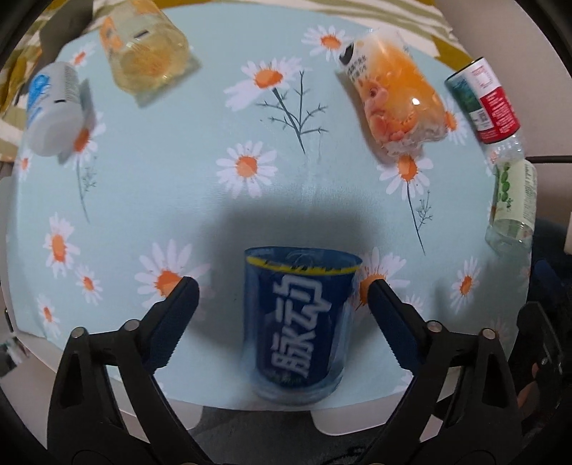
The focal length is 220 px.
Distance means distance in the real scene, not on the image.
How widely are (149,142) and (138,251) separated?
0.268ft

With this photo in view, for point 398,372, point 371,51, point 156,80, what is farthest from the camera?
point 398,372

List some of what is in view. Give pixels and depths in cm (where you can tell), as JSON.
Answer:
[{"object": "orange-filled bottle", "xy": [393, 97], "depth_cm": 10.9}, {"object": "yellowish jar", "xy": [147, 54], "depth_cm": 9.3}, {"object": "blue cup", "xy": [299, 322], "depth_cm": 8.9}, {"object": "daisy-print bench", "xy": [304, 200], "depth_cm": 15.1}, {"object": "small white bottle", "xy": [54, 107]}]

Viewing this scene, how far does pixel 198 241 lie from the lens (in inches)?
5.60

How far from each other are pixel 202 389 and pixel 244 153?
20.0cm

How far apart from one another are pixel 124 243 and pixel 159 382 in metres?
0.132

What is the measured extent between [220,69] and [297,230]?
0.456 feet

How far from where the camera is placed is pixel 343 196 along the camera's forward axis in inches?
6.07

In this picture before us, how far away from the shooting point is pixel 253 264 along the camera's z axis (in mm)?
97

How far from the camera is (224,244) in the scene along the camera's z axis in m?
0.145

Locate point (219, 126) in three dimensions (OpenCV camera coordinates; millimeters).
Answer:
(-46, -65, 142)

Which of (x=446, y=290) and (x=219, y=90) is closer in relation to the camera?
(x=219, y=90)

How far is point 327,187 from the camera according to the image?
0.153 metres

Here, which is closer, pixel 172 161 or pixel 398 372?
pixel 172 161

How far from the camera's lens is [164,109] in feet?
0.445

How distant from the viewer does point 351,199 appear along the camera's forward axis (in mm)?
155

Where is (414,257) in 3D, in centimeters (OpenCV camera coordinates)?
(11.2, 3.3, 16.4)

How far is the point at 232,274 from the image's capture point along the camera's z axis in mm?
145
